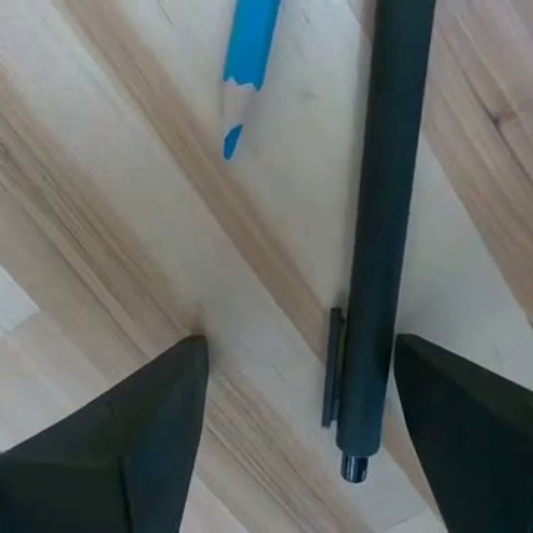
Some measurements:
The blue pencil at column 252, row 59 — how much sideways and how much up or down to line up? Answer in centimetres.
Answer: left: 1.1; up: 6.1
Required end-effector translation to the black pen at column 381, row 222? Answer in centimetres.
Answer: right: 1.3; up: 3.2; back: 0.8
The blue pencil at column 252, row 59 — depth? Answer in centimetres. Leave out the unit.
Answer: 8.3
